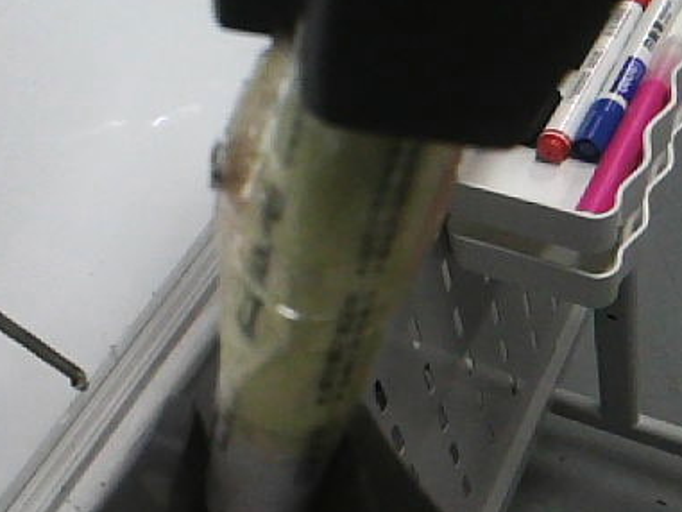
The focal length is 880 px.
Prompt: What's nearer the camera in this picture, point (206,65) or point (285,462)?
Response: Point (285,462).

Prompt: I need to know: is point (233,179) nearer the camera than point (443,269) is?
Response: Yep.

Prompt: Need the closer of point (246,115) and point (76,437) to the camera.
Response: Point (246,115).

Prompt: What's the camera's distance to point (56,238) in centimeters? Roughly is fine. Write numbers in words.
Response: Twenty centimetres.

